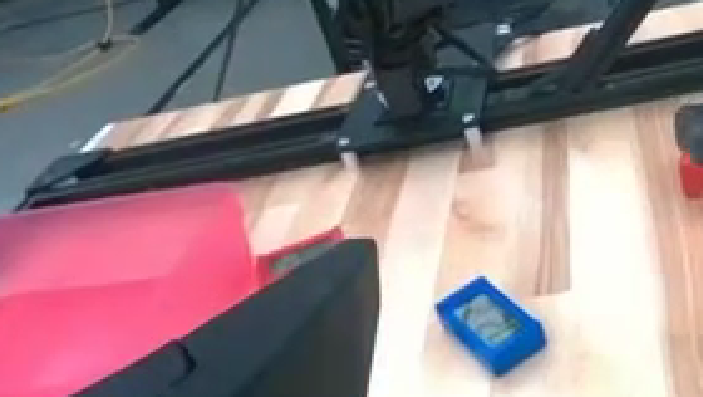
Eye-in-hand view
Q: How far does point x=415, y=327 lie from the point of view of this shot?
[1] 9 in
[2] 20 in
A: 2
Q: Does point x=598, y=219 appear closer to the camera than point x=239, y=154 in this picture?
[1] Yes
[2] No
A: 1
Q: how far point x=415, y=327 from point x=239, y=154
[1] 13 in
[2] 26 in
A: 1
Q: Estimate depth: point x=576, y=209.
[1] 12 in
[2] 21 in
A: 2
